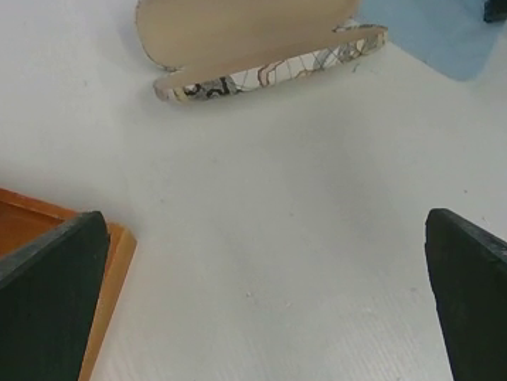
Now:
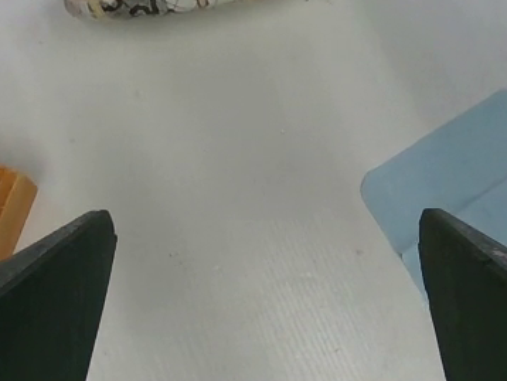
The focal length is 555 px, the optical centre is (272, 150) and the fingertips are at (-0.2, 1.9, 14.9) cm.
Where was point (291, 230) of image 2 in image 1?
[350, 271]
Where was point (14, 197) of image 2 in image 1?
[121, 249]
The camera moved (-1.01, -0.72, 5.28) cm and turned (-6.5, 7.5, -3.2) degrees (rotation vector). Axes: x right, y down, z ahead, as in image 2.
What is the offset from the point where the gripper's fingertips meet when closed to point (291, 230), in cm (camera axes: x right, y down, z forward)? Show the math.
In image 1: (350, 271)
Lens distortion: small
Corrected for the turn = (350, 271) rotated by (6.5, -7.5, 3.2) degrees = (271, 208)
Shift in y = 208 - 230 = -22 px
Pixels from centre = 208 - 150 = 58 px
Depth = (focal length · move down - pixels from centre · move ahead) / shift = (555 · (-0.72) - 58 · 5.28) / (-22) = (-399.6 - 306.24) / (-22) = -705.84 / (-22) = 32.1 cm
Right of the camera = (x - centre x) · depth / focal length = (291 - 272) · 32.1 / 555 = 1.1 cm
Down from the camera = (y - centre y) · depth / focal length = (230 - 150) · 32.1 / 555 = 4.6 cm
From the fingertips = (right, down, depth) - fingertips = (1.1, 4.6, 32.1) - (-0.2, 1.9, 14.9) = (1.3, 2.7, 17.2) cm
Would closing now pinch that exact spot? no
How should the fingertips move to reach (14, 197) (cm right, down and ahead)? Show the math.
In image 1: (121, 249)
Lens distortion: small, but the shift is too small to rely on once the turn is undone
Depth by eye ≈ 24.4 cm
Right of the camera = (x - centre x) · depth / focal length = (14 - 272) · 24.4 / 555 = -11.3 cm
Down from the camera = (y - centre y) · depth / focal length = (197 - 150) · 24.4 / 555 = 2.1 cm
From the fingertips = (right, down, depth) - fingertips = (-11.3, 2.1, 24.4) - (-0.2, 1.9, 14.9) = (-11.1, 0.2, 9.5) cm
Would closing now pinch that exact spot? no
